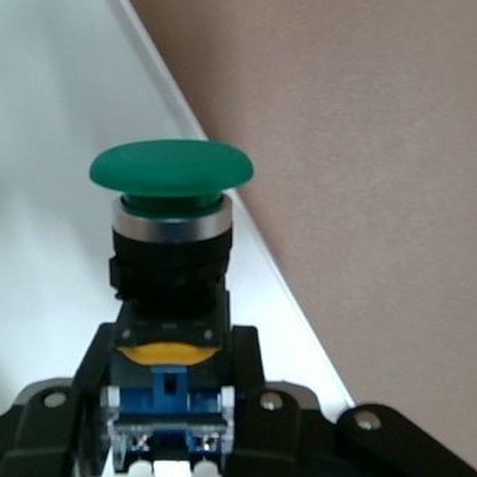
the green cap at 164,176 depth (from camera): 12.3 centimetres
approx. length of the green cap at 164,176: 3.6 centimetres
